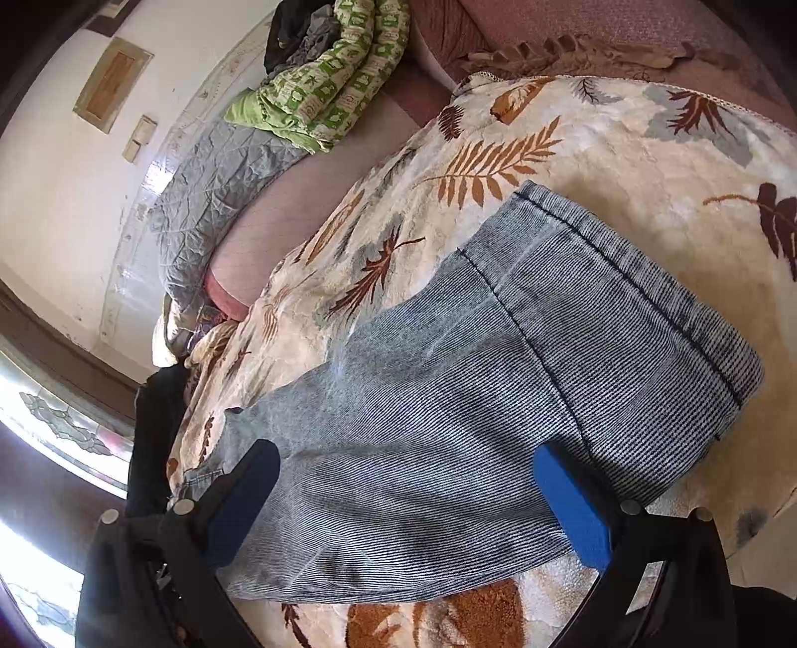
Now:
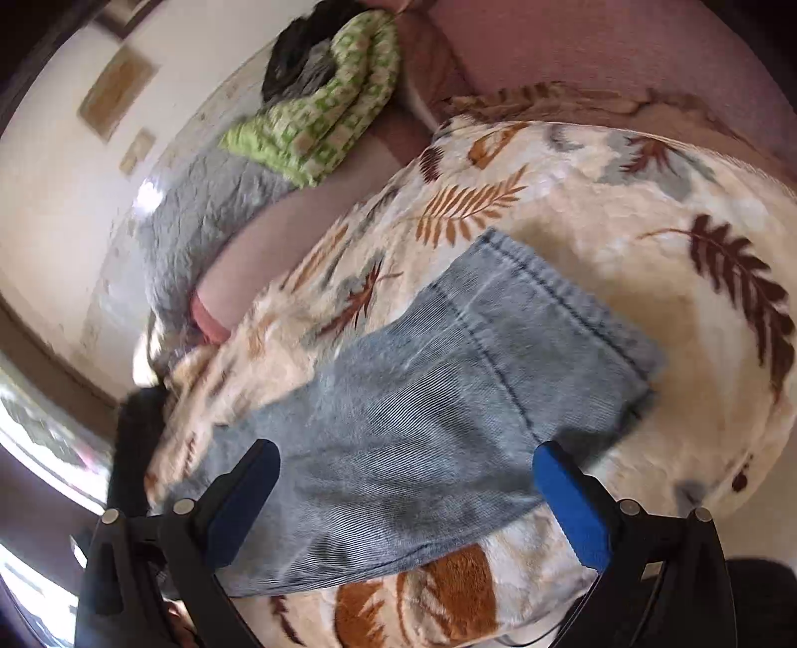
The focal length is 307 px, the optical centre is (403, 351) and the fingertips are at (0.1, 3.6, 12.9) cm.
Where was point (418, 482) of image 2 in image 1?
[443, 500]
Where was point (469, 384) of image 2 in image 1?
[509, 382]
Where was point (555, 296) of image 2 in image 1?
[617, 269]
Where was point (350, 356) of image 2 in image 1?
[364, 336]
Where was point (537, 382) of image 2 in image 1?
[597, 387]
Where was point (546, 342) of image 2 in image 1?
[609, 331]
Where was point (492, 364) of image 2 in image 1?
[539, 358]
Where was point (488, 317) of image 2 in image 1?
[531, 293]
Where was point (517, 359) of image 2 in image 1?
[571, 353]
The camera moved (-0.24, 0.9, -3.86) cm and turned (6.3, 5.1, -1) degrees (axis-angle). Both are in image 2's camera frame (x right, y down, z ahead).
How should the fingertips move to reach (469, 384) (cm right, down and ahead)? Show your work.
In image 1: (509, 382)
Lens distortion: small
Without the rotation = (509, 382) rotated by (-6.3, -5.1, 1) degrees = (480, 417)
Disparity in y = 417 - 384 = 33 px
Pixels from centre = 417 - 351 = 66 px
Depth = (focal length · move down - pixels from centre · move ahead) / disparity = (307 · 0.9 - 66 · (-3.86)) / 33 = (276.3 - (-254.76)) / 33 = 531.06 / 33 = 16.1 cm
Right of the camera ≈ 3.6 cm
Down from the camera ≈ 1.8 cm
Offset = (right, down, depth) - fingertips = (3.6, 1.8, 16.1) - (0.1, 3.6, 12.9) = (3.5, -1.8, 3.2) cm
Between the fingers? no
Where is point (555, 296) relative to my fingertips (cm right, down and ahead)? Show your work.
In image 1: (617, 269)
Lens distortion: too large to triangulate
Depth by eye ≈ 14.9 cm
Right of the camera ≈ 8.2 cm
Down from the camera ≈ -3.0 cm
Offset = (right, down, depth) - fingertips = (8.2, -3.0, 14.9) - (0.1, 3.6, 12.9) = (8.1, -6.6, 2.0) cm
Between the fingers? no
